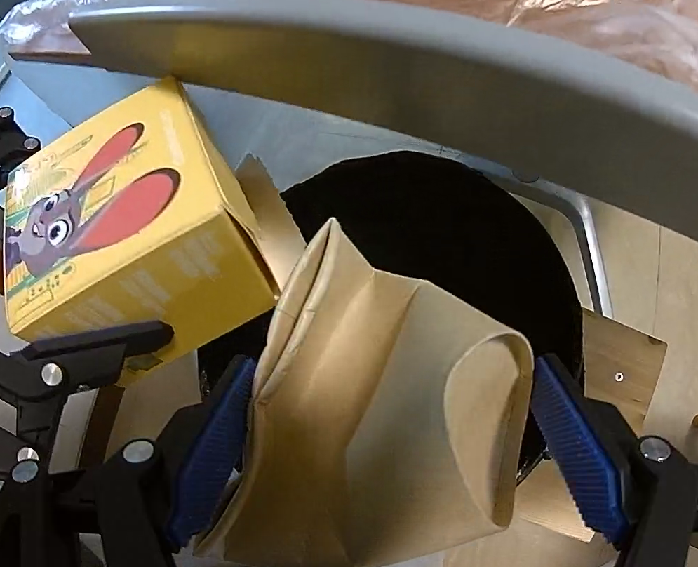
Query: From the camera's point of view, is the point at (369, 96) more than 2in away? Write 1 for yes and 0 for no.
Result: 1
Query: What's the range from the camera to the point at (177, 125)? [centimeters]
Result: 13.2cm
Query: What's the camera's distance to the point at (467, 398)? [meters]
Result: 0.090m
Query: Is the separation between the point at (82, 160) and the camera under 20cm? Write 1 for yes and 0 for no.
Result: 1
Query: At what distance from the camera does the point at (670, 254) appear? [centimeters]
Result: 80.2cm
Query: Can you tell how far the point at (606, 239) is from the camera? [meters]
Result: 0.854m
